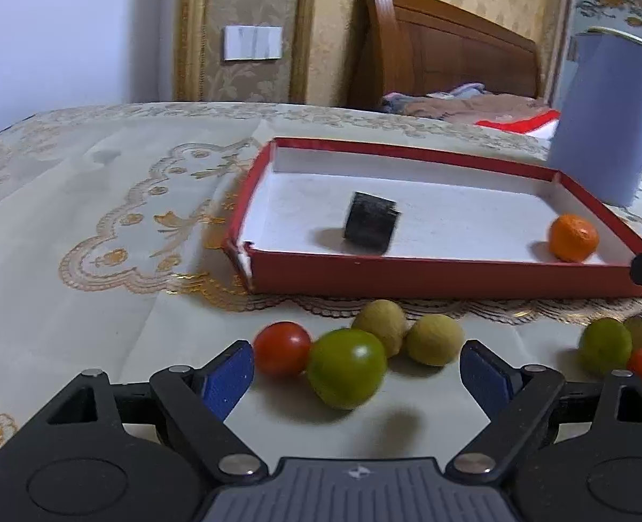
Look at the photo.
Comparing the point at [172, 325] with the point at [527, 79], the nearer to the camera is the point at [172, 325].
Looking at the point at [288, 261] and the point at [35, 156], the camera sits closer to the point at [288, 261].
Comparing the point at [125, 156] with the point at [524, 339], the object at greater depth is the point at [125, 156].
Seen from the camera, the point at [214, 21] lies at a depth of 80.2 centimeters.
The distance of the point at [214, 21] from the point at [125, 156] is about 60.1 centimeters.
